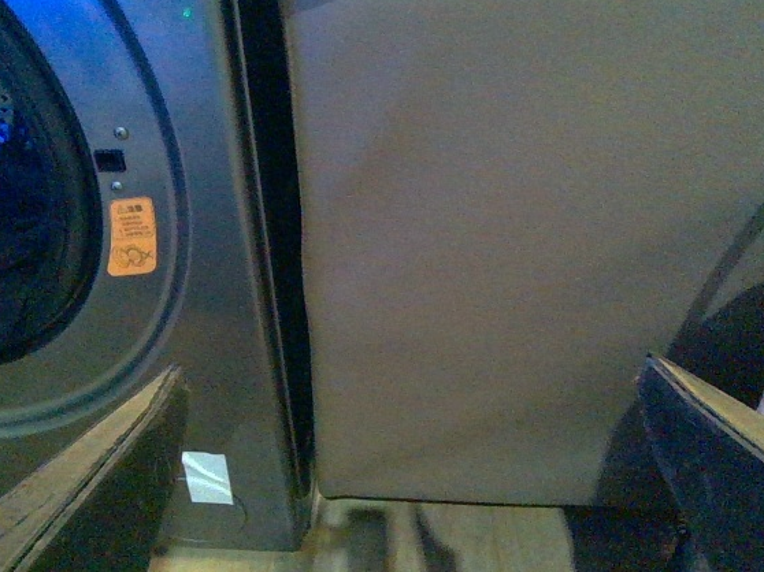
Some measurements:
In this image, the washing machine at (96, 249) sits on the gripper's left.
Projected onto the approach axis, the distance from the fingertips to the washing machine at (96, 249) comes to 267 mm.
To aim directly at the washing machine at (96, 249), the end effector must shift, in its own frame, down.
